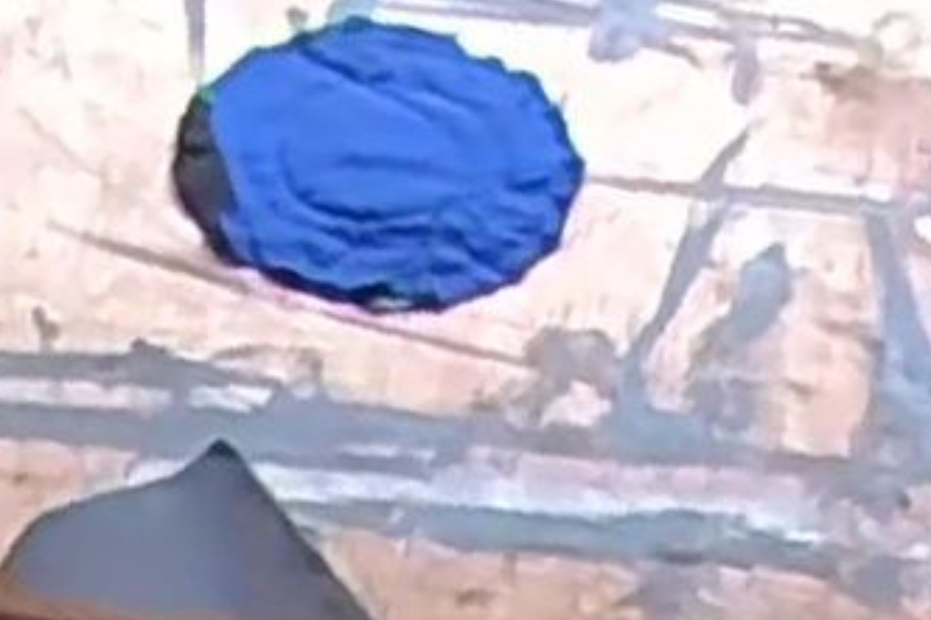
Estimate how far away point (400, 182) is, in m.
0.901
